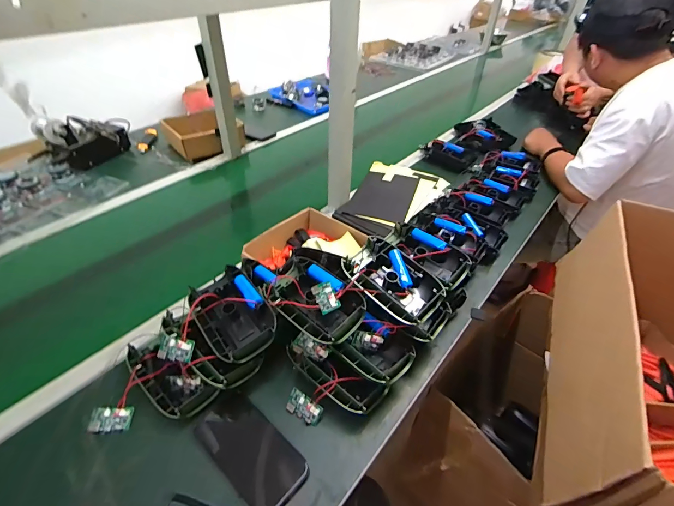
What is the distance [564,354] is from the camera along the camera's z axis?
0.606 m

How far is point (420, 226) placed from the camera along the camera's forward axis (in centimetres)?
78.6

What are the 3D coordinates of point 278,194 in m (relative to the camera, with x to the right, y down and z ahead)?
(-0.182, -0.180, 1.116)

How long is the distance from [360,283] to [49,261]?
2.479ft

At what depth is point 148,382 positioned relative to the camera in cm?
52.9

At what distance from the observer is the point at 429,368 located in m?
0.586

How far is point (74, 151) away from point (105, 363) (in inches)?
29.93

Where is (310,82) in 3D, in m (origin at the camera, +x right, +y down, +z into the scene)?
(-0.119, -0.754, 1.590)

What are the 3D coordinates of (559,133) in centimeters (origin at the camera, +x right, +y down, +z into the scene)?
(83.5, -45.0, 135.2)

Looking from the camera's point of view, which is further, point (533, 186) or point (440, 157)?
point (440, 157)

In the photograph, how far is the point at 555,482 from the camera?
1.581 ft

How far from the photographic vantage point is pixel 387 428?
51.4 cm

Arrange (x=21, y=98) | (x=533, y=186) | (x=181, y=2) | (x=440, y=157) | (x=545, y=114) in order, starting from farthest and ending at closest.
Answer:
(x=21, y=98)
(x=545, y=114)
(x=440, y=157)
(x=533, y=186)
(x=181, y=2)

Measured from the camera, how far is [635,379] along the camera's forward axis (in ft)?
1.398

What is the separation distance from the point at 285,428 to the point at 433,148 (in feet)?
3.068

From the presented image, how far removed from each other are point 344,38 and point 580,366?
2.290ft

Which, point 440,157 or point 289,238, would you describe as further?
point 440,157

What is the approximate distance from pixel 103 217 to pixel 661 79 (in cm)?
139.1

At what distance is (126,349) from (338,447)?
36.1cm

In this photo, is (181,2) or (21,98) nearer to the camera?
(181,2)

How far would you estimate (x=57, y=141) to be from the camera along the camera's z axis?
1.003m

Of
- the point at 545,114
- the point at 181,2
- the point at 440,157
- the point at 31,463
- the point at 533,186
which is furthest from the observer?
the point at 545,114

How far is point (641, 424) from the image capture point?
383mm
